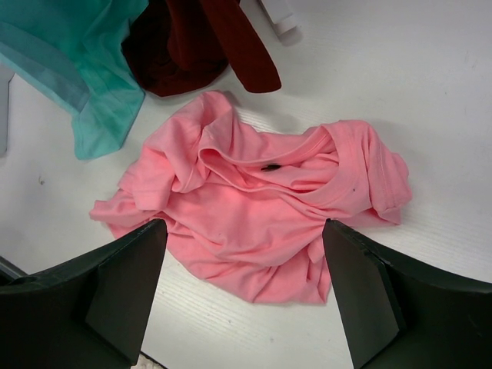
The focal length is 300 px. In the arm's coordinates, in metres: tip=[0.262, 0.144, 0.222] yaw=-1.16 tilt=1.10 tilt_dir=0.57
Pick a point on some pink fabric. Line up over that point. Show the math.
Pink fabric: at (244, 223)
Where the gripper would land: (296, 239)
Error right in the image ≈ -0.060 m
Error up in the image ≈ 0.020 m
Image right, in the arm's axes = (cos(yaw), sin(yaw)) = (cos(-1.16), sin(-1.16)) = (0.399, -0.917)
Image up, in the arm's axes = (-sin(yaw), cos(yaw)) = (0.917, 0.399)
Move = error right × image right + error up × image up = -0.060 × (0.399, -0.917) + 0.020 × (0.917, 0.399) = (-0.006, 0.063) m
Target = tip + move = (0.262, 0.144) + (-0.006, 0.063) = (0.256, 0.207) m
Distance to move = √((-0.006)² + 0.063²) = 0.063 m
Lined up already (within 0.02 m)? 0.063 ≥ 0.02, so no
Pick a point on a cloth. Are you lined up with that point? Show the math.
Cloth: at (181, 42)
Where the gripper would land: (296, 239)
Error right in the image ≈ -0.113 m
Error up in the image ≈ 0.219 m
Image right, in the arm's axes = (cos(yaw), sin(yaw)) = (cos(-1.16), sin(-1.16)) = (0.399, -0.917)
Image up, in the arm's axes = (-sin(yaw), cos(yaw)) = (0.917, 0.399)
Move = error right × image right + error up × image up = -0.113 × (0.399, -0.917) + 0.219 × (0.917, 0.399) = (0.156, 0.191) m
Target = tip + move = (0.262, 0.144) + (0.156, 0.191) = (0.418, 0.335) m
Distance to move = √(0.156² + 0.191²) = 0.247 m
Lined up (within 0.02 m)? 0.247 ≥ 0.02, so no
